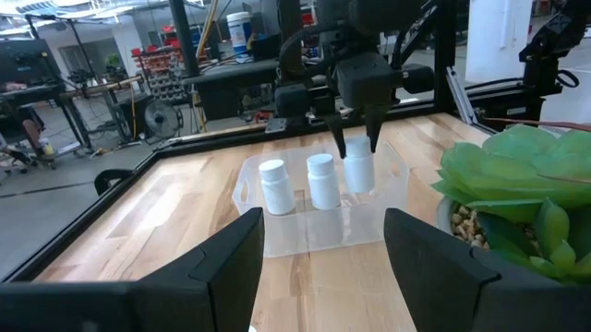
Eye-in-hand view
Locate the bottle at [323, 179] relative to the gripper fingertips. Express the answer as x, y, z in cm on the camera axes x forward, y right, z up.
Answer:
29.8, 2.5, 0.5
